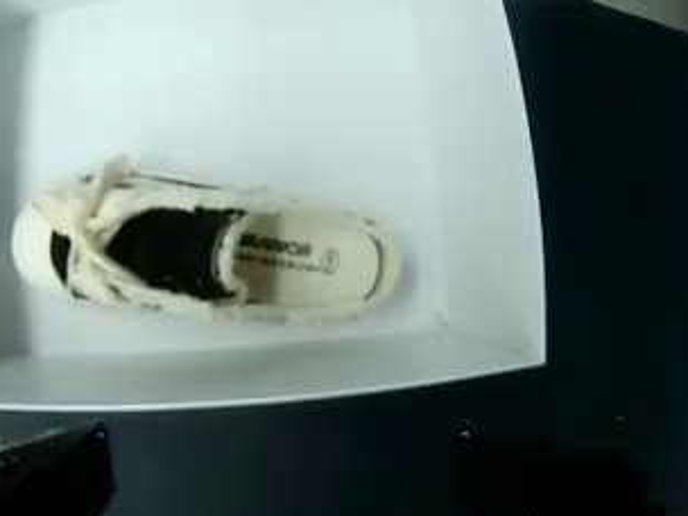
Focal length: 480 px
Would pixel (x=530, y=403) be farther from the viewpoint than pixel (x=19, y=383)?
Yes
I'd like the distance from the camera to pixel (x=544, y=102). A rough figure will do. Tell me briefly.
Along the camera's viewing axis, pixel (x=544, y=102) is 0.37 m out.
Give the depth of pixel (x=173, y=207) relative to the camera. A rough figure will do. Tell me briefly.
Pixel (x=173, y=207) lies at roughly 0.25 m from the camera.
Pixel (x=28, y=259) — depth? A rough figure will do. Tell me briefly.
Seen from the camera, pixel (x=28, y=259) lies at a depth of 0.26 m.
